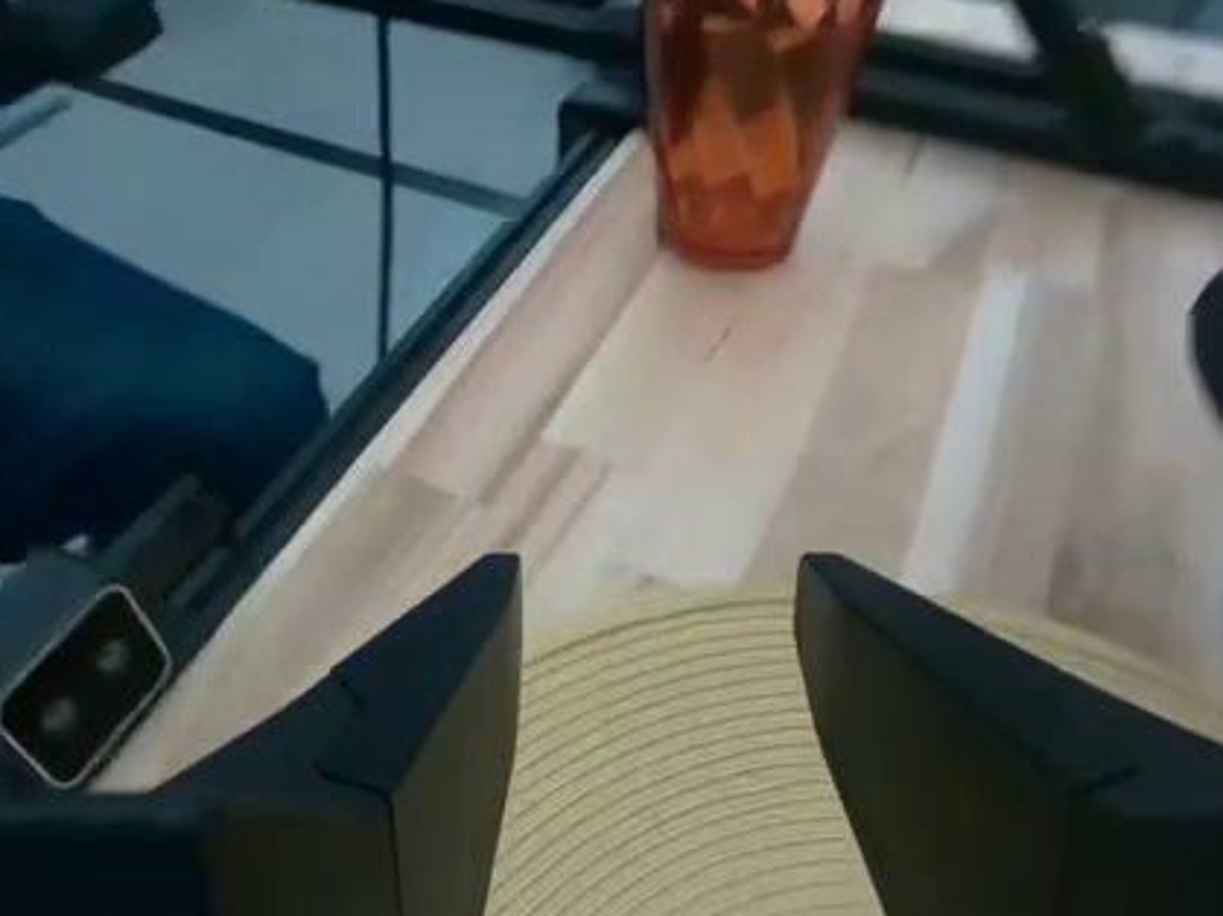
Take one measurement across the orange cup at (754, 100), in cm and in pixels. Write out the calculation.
True size: about 7.4 cm
Edges: (648, 94), (844, 106)
Size in the image = sqrt((844 - 648)^2 + (106 - 94)^2) = 196 px
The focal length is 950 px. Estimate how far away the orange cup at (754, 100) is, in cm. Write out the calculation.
Depth = focal length * true size / size in the image = 950 * 7.4 / 196 = 35.9 cm
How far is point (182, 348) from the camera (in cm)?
61.5
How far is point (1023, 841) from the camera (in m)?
0.063
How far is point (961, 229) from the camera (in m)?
0.432
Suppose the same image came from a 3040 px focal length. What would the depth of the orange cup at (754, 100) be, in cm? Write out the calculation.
Depth = focal length * true size / size in the image = 3040 * 7.4 / 196 = 114.8 cm
